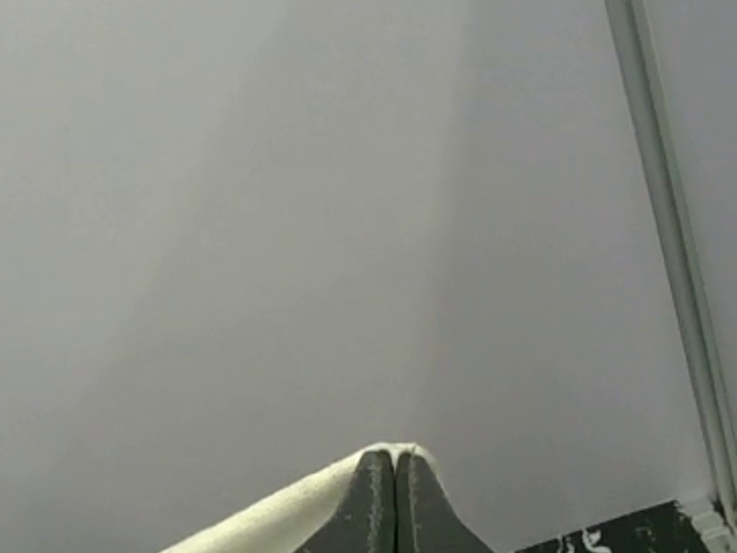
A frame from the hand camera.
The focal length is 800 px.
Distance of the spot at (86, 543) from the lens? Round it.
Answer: 39 in
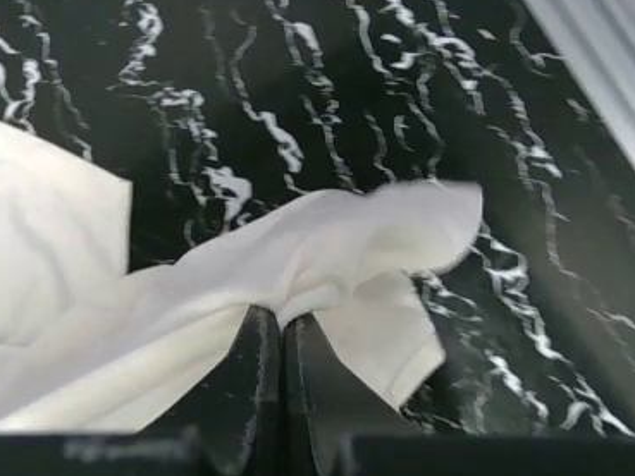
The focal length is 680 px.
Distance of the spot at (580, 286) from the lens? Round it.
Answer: 19 in
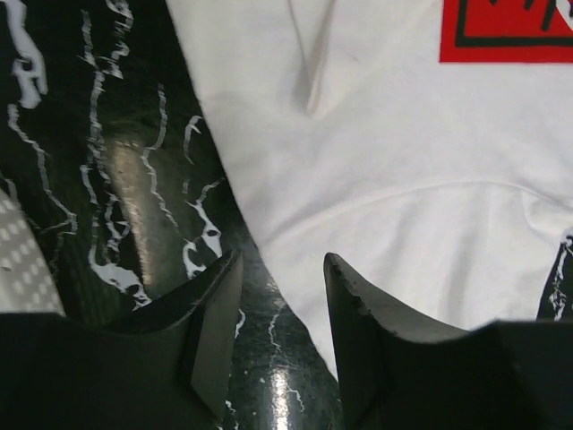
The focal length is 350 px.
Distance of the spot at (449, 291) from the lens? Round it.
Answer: 11 in
